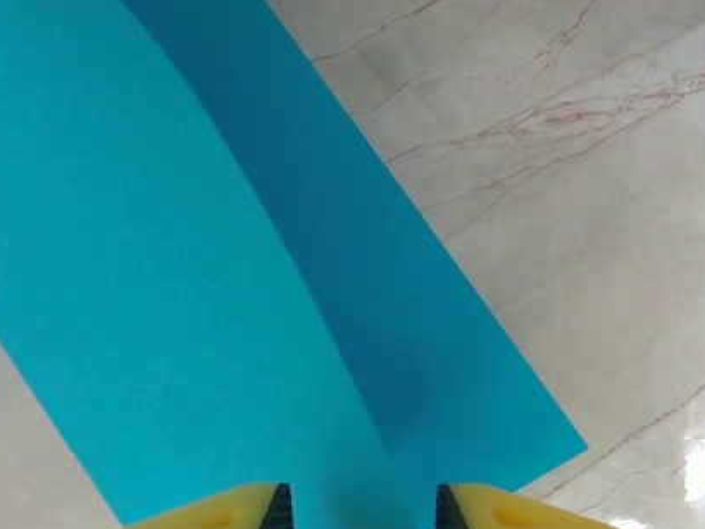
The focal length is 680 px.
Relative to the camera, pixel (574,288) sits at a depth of 12.0 cm.
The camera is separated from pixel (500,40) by 11.9 cm.
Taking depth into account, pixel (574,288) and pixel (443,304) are 2.3 cm apart.
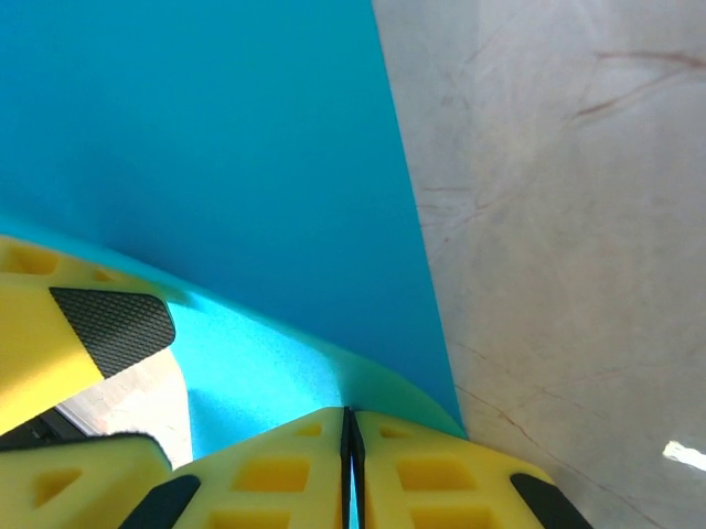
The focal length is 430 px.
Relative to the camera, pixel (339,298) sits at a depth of 7.4 cm.
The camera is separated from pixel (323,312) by 7.8 cm.
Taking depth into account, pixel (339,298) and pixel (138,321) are 5.3 cm apart.
